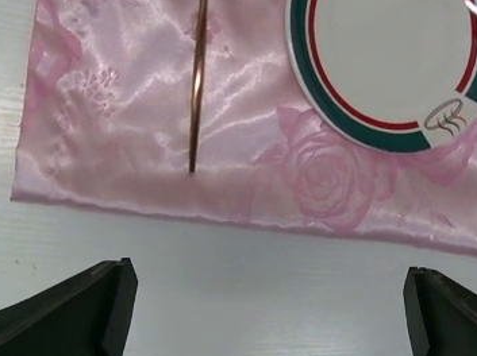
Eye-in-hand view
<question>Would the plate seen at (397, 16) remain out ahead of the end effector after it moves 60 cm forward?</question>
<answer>No.</answer>
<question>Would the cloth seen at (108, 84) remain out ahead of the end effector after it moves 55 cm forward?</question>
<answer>No.</answer>
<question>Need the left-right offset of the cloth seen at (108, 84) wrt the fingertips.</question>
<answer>Left 12.3 cm.</answer>
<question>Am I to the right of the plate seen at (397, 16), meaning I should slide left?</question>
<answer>No.</answer>
